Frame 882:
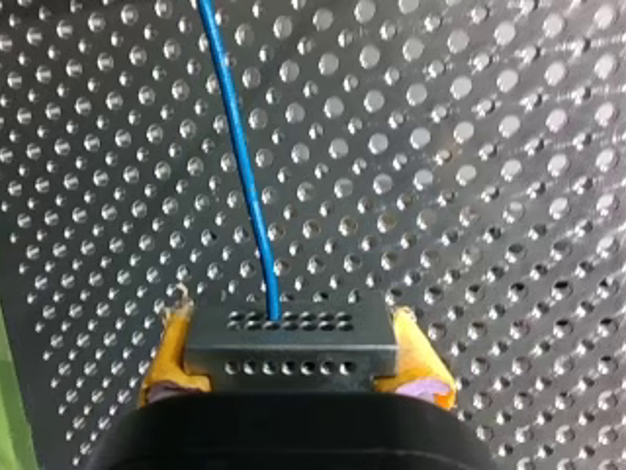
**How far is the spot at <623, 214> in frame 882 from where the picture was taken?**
Roughly 11.0 inches from the viewpoint.

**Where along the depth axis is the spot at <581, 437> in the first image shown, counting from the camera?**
Maybe 12.3 inches.

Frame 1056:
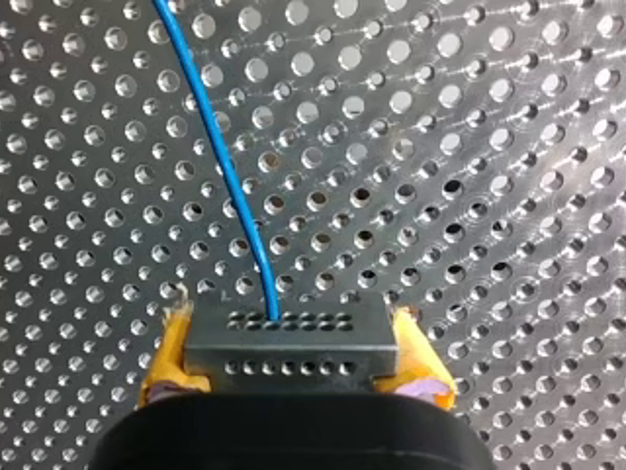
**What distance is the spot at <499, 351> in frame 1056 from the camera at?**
I'd estimate 11.3 inches.

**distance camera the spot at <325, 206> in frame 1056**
Approximately 10.7 inches.

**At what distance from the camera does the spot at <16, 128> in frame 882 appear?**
Roughly 13.3 inches from the viewpoint.

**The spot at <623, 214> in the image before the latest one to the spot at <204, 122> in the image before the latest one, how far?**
Estimated: 8.2 inches.

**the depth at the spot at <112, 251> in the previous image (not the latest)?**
Around 13.6 inches.

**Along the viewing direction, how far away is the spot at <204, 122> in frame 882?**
I'd say 12.3 inches.

